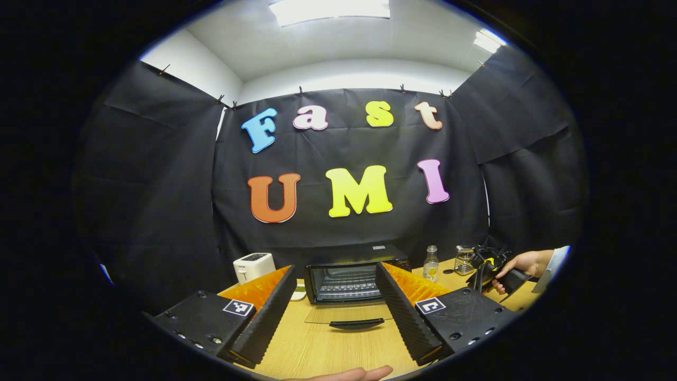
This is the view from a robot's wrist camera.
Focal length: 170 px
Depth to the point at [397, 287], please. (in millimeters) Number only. 93
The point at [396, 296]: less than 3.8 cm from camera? no
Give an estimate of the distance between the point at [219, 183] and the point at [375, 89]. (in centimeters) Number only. 123
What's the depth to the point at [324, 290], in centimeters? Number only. 50
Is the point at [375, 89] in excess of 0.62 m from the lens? yes
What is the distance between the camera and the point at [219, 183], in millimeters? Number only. 802
